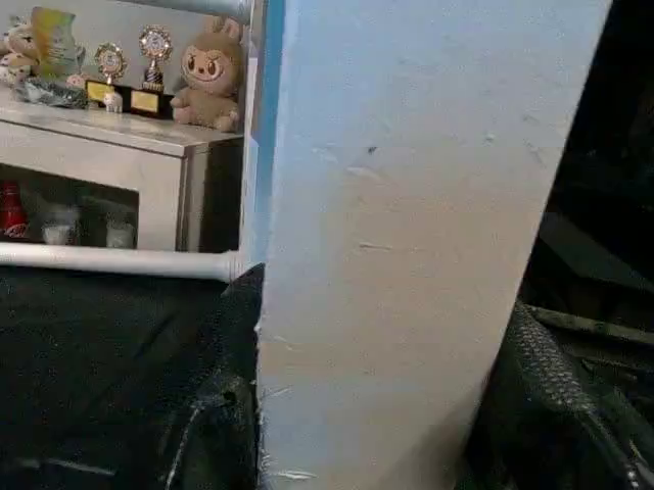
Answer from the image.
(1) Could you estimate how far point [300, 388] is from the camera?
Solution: It's about 7.1 centimetres away.
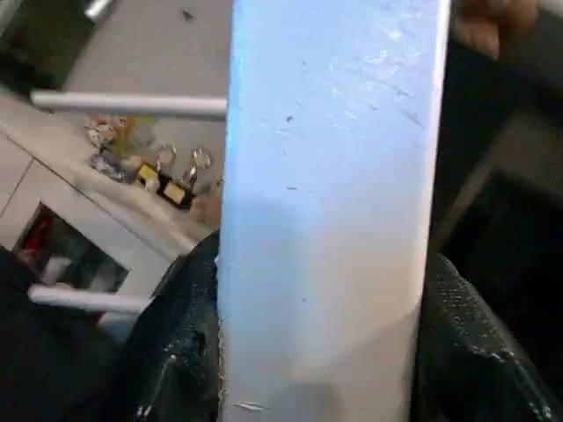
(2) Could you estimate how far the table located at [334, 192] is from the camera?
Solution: It's about 7.7 centimetres away.
